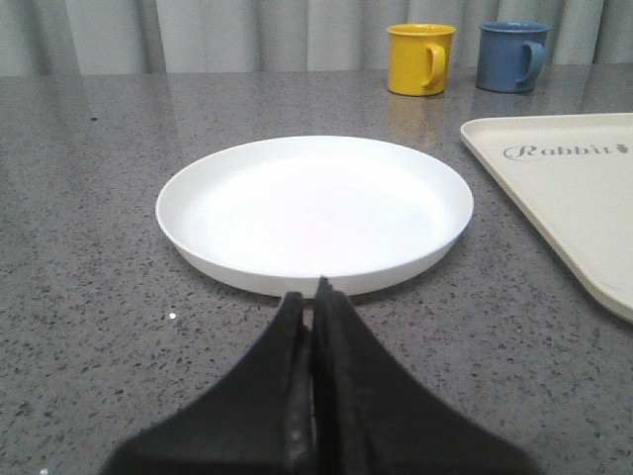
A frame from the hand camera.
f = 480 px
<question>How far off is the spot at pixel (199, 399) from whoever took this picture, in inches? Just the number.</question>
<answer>2.8</answer>
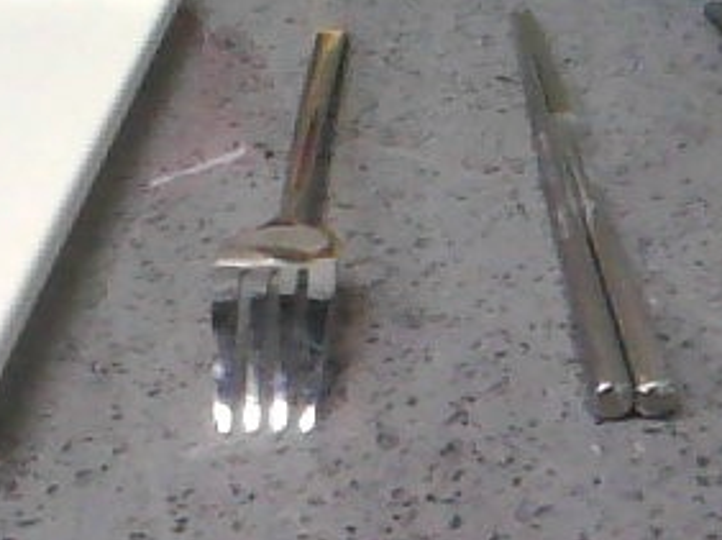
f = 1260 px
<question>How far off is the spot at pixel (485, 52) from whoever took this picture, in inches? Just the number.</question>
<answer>14.0</answer>
